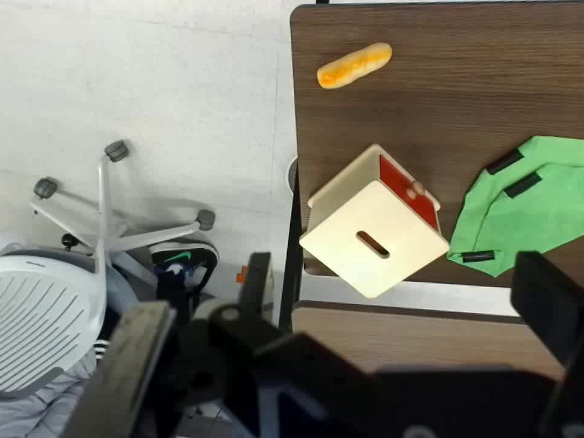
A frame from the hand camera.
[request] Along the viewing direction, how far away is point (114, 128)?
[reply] 1.457 metres.
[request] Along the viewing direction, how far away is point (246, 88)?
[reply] 1.294 metres.
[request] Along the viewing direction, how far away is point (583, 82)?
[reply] 0.559 metres.
